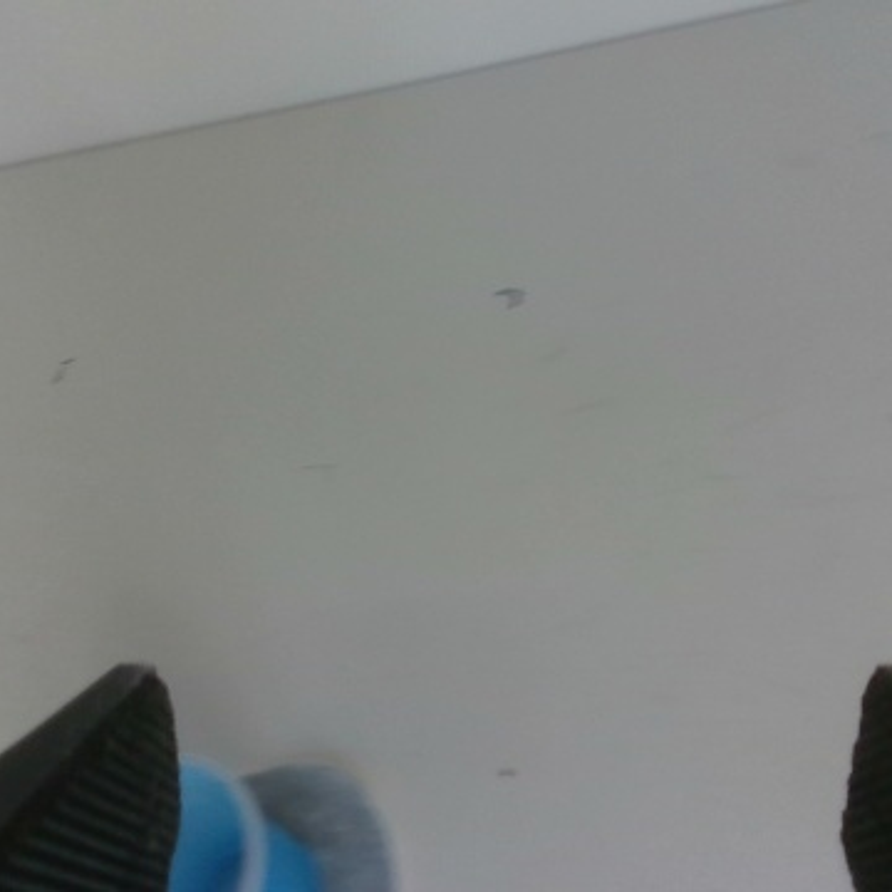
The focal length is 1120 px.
How big is the gap between the gripper tips and the cup (meters)?
0.264 m.

